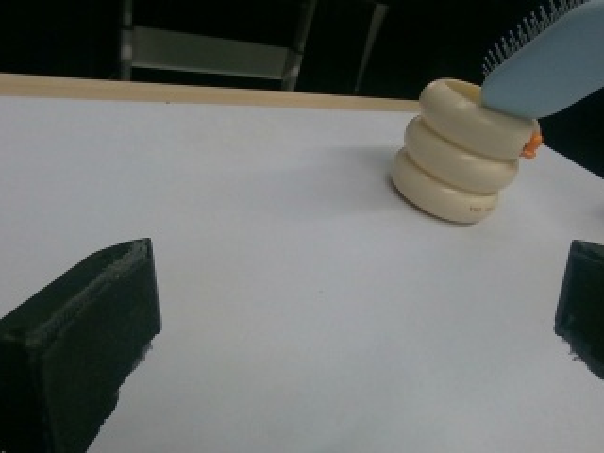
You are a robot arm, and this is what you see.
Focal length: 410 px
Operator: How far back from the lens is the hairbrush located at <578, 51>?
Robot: ~24.2 centimetres
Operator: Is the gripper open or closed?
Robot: The gripper is open.
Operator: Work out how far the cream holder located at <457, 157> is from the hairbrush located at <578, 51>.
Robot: ~10.5 centimetres
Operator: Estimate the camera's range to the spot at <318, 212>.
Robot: ~31.3 centimetres
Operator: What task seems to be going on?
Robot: Possibly putting a brush in or taking it from a holder.
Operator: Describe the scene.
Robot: A white tabletop with a light wooden-looking edge fills most of the view, with a dark background behind it. Toward the upper right, a cream object shaped like stacked rings has a small orange detail, and a light blue bristled brush reaches in beside it. Dark gripper fingers show at the left and right edges.
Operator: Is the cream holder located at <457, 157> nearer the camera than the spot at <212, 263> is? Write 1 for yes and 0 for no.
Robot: 0
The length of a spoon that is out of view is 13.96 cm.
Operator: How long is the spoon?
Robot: The spoon is 13.96 cm long.
